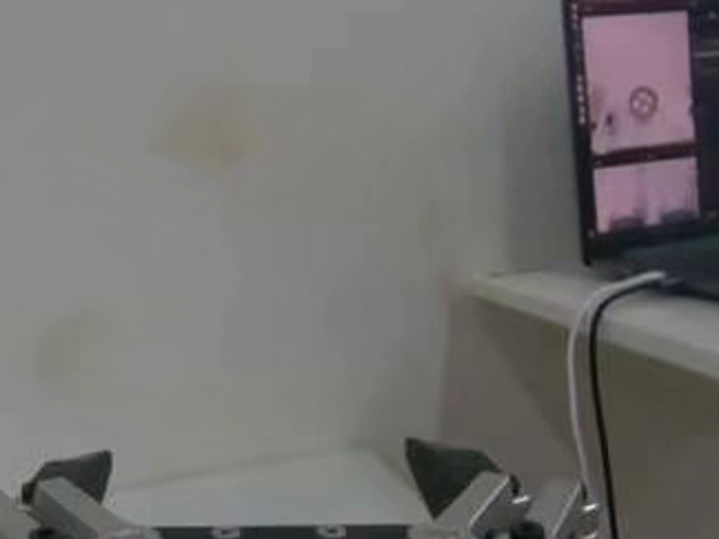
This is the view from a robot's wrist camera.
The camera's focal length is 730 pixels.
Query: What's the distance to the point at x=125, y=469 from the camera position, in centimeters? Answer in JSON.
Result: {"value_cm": 66.5}
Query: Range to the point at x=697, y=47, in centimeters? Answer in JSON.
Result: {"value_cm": 74.3}
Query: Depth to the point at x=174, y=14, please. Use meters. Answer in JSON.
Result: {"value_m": 0.639}
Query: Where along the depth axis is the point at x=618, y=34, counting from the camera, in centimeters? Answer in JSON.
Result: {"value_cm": 70.8}
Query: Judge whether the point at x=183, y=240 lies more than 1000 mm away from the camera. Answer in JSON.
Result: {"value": false}
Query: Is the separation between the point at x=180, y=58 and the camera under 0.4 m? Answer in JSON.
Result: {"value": false}
